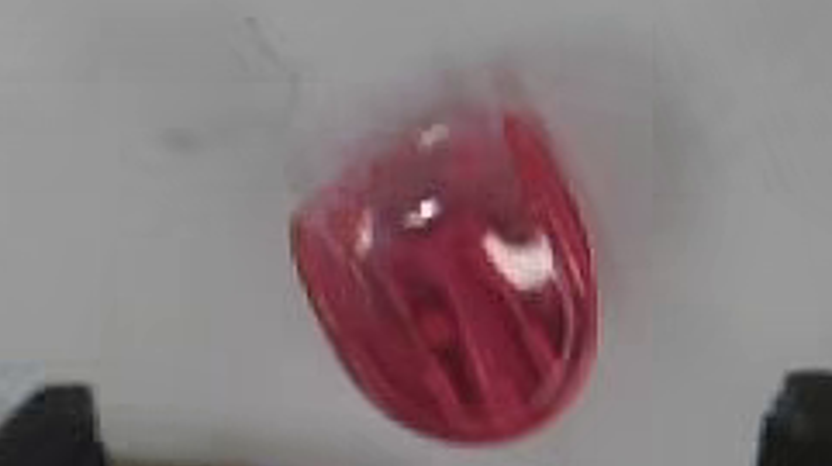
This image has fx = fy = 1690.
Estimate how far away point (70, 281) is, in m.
0.24
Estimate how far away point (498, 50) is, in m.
0.23
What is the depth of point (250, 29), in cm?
23.4
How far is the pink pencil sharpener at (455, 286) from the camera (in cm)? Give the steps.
Real span ~ 3.7 cm
Edge pixels: (332, 345), (584, 225)
Span in pixels = sqrt((584 - 332)**2 + (345 - 225)**2) = 279 px
Depth = focal length * real span / span in pixels = 1690 * 3.7 / 279 = 22.4 cm
